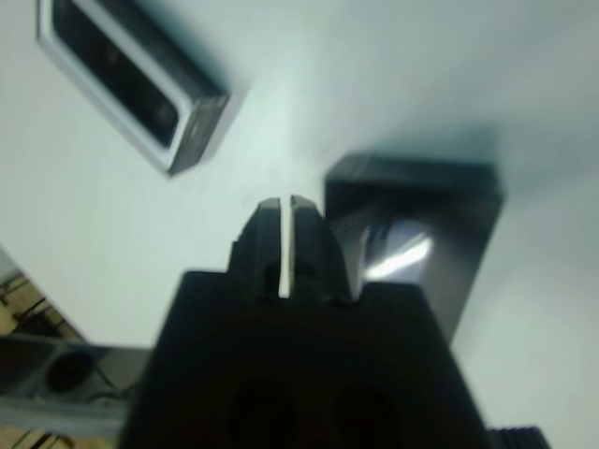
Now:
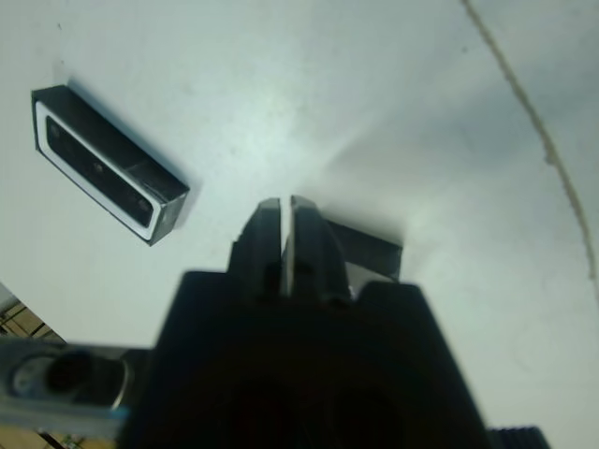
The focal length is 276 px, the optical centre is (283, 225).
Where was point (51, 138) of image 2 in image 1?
[57, 17]
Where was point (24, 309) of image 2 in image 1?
[27, 282]
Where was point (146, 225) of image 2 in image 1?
[167, 144]
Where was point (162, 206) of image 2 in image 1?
[193, 108]
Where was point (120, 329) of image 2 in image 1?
[121, 299]
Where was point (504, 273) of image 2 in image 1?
out of view
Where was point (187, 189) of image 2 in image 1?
[227, 94]
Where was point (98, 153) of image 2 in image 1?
[113, 29]
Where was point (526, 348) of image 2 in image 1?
out of view
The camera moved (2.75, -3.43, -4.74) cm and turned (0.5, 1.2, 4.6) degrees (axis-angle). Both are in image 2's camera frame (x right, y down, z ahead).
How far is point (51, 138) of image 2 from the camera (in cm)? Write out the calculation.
In image 1: (57, 17)
Lens distortion: too large to triangulate
Depth by eye: about 17.5 cm
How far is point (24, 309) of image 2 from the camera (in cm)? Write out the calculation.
In image 1: (27, 282)
Lens distortion: small
Corrected for the turn = (27, 282) rotated by (-0.5, -1.2, -4.6) degrees = (21, 307)
Shift in x = 21 - 24 = -3 px, too small to triangulate
Depth by eye: about 211.3 cm
